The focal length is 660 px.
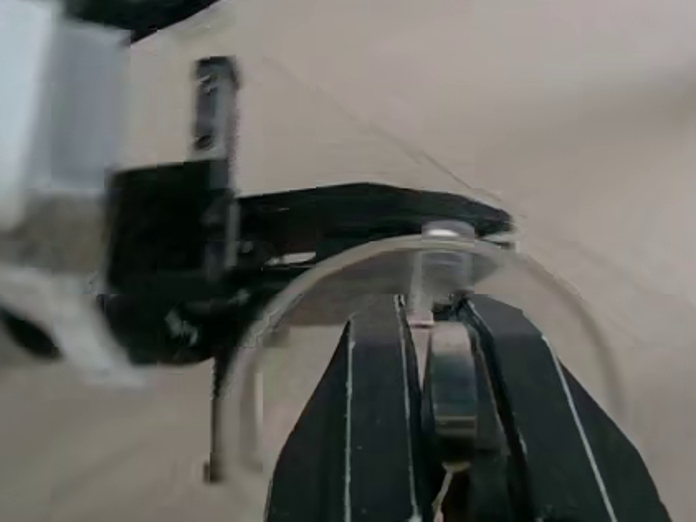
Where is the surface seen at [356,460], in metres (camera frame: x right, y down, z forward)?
(0.001, 0.019, 0.061)

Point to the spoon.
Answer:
[450, 375]

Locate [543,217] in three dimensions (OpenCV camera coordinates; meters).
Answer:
(0.093, -0.021, 0.306)

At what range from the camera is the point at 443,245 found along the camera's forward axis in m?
0.155

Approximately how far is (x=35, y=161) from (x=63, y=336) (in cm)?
5.7

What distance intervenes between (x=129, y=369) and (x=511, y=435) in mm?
143

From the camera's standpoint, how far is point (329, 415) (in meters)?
0.068

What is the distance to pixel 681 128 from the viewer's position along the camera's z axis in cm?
32.5

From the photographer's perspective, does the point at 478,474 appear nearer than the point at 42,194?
Yes

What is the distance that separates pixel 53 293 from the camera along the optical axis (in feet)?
0.560

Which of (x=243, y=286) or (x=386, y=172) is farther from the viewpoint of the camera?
(x=386, y=172)

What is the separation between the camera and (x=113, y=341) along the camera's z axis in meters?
0.177

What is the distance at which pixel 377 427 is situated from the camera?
6.5 cm

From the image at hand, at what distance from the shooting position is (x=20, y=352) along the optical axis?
197 millimetres

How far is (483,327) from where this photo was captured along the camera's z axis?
79mm

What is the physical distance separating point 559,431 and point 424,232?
104 millimetres

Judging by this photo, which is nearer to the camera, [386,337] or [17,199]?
[386,337]

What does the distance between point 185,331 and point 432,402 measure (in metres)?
0.121
